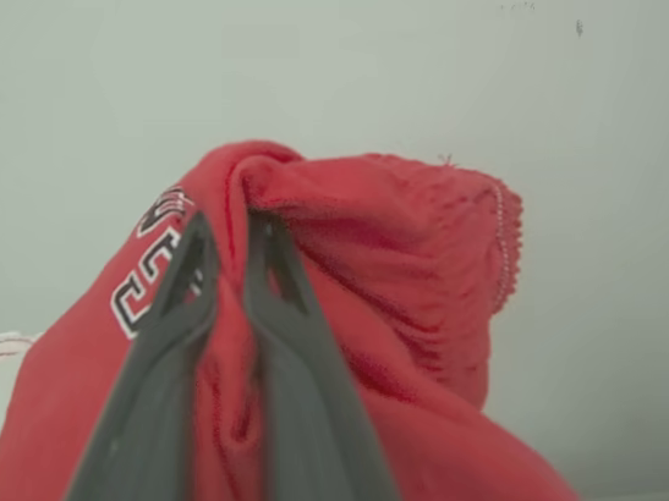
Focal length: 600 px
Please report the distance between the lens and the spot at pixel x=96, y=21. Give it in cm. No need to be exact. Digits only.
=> 34
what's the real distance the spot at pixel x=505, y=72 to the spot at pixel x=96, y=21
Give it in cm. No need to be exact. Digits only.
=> 25
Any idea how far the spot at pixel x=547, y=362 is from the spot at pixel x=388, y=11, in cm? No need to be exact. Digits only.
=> 28
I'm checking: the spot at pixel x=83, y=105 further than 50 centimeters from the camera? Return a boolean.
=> False
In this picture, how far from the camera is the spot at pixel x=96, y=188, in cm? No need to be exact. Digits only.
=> 38
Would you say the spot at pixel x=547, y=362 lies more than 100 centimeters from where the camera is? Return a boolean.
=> False
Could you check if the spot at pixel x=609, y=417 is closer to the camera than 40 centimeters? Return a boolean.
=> False
